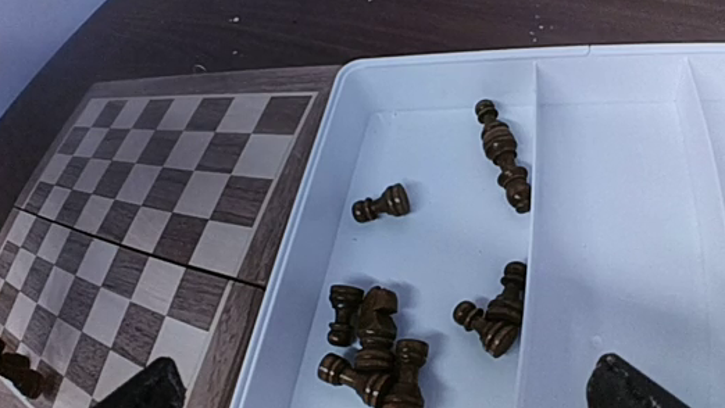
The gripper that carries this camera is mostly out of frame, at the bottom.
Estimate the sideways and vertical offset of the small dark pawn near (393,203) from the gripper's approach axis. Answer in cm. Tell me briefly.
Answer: The gripper should go 0.4 centimetres right and 3.1 centimetres down.
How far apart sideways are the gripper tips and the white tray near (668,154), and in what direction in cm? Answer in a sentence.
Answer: I need to move sideways to line up with the white tray near (668,154), and the move is 14.0 centimetres right.
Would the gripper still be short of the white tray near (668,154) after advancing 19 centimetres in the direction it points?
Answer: No
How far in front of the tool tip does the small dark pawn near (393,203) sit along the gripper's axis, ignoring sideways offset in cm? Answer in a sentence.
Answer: The approach depth from the fingertips to the small dark pawn near (393,203) is about 13.2 centimetres.
